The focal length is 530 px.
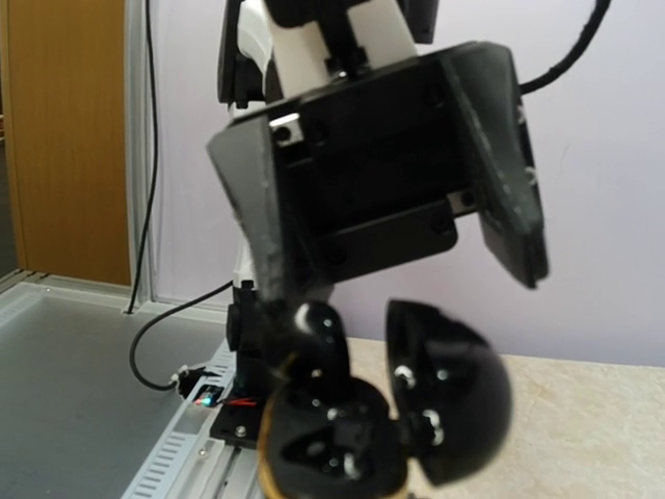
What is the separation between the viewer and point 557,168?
70.7 cm

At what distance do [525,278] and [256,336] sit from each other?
1.484ft

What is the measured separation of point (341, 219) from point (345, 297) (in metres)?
0.62

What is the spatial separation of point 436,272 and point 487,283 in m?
0.08

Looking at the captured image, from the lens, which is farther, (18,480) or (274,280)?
(18,480)

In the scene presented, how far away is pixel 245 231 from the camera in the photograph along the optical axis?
13.7cm

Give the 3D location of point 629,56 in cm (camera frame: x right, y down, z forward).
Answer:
(41.2, -26.4, 64.2)

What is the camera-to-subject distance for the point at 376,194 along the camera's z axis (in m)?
0.19

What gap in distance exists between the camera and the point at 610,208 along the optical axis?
714 mm

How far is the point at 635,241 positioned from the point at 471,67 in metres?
0.72

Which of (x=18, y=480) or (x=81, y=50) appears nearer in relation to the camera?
(x=18, y=480)

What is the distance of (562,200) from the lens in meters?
0.72

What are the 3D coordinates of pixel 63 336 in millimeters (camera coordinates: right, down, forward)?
(-378, 124, 709)

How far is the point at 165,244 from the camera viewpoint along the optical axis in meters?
0.83

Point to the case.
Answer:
(323, 448)

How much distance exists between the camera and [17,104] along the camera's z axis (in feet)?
3.79

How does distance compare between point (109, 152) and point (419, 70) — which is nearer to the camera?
point (419, 70)

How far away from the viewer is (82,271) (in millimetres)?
1278
